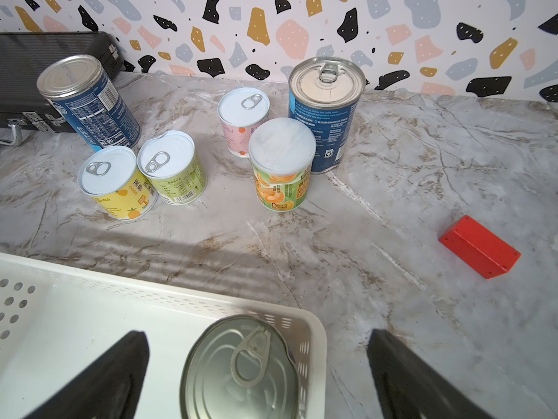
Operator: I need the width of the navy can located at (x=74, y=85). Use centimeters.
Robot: Close to 8.0 cm.
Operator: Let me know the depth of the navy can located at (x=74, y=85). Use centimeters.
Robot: 30.9 cm or so.
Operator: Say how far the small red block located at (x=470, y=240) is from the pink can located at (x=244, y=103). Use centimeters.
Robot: roughly 31.5 cm
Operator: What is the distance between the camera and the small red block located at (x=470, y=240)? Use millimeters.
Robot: Roughly 253 mm from the viewpoint.
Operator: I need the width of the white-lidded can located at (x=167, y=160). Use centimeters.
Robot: It measures about 6.4 cm.
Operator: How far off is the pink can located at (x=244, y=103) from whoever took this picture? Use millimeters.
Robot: Approximately 339 mm.
